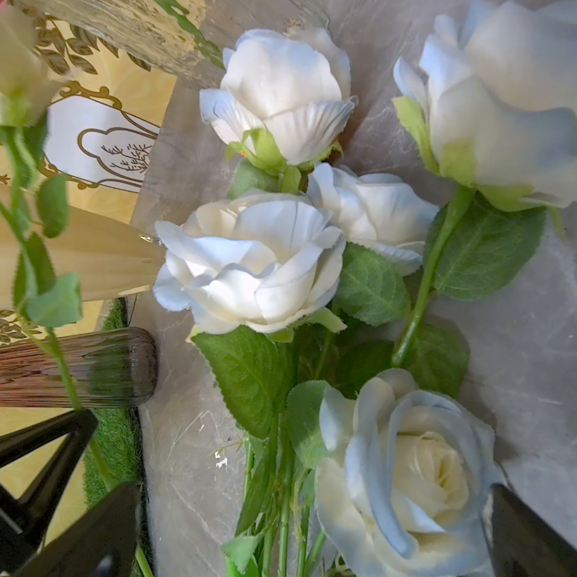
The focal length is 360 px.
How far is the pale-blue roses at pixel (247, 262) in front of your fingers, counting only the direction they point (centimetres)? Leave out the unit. 7.2
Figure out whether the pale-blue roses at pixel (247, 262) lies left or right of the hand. left
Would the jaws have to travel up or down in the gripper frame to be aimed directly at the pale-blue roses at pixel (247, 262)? up
